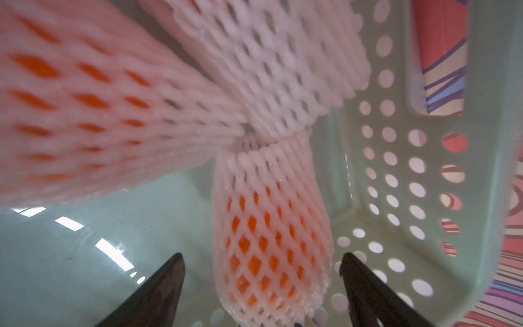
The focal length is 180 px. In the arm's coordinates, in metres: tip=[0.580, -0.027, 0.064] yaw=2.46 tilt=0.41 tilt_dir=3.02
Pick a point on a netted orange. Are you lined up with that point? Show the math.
Netted orange: at (272, 241)
Going straight down, the gripper lands at: (262, 264)
Offset right in the image ~ -0.001 m
Offset up in the image ~ 0.024 m
Image right, in the arm's axes = (cos(yaw), sin(yaw)) = (cos(2.46), sin(2.46)) = (-0.777, 0.630)
Image up, in the arm's axes = (-sin(yaw), cos(yaw)) = (-0.630, -0.777)
Move = offset right * image right + offset up * image up = -0.001 * (-0.777, 0.630) + 0.024 * (-0.630, -0.777) = (-0.014, -0.019) m
New position = tip + move = (0.580, -0.027) + (-0.014, -0.019) = (0.566, -0.046) m
Length of the move = sqrt((-0.014)**2 + (-0.019)**2) = 0.024 m
Lined up (within 0.02 m)? 0.024 >= 0.02, so no
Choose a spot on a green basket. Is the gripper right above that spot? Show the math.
Green basket: at (396, 175)
Going straight down, the gripper lands at: (262, 264)
Offset right in the image ~ 0.089 m
Offset up in the image ~ 0.035 m
Image right, in the arm's axes = (cos(yaw), sin(yaw)) = (cos(2.46), sin(2.46)) = (-0.777, 0.630)
Image up, in the arm's axes = (-sin(yaw), cos(yaw)) = (-0.630, -0.777)
Move = offset right * image right + offset up * image up = 0.089 * (-0.777, 0.630) + 0.035 * (-0.630, -0.777) = (-0.091, 0.029) m
New position = tip + move = (0.580, -0.027) + (-0.091, 0.029) = (0.489, 0.002) m
Length of the move = sqrt((-0.091)**2 + 0.029**2) = 0.096 m
Lined up (within 0.02 m)? 0.096 >= 0.02, so no
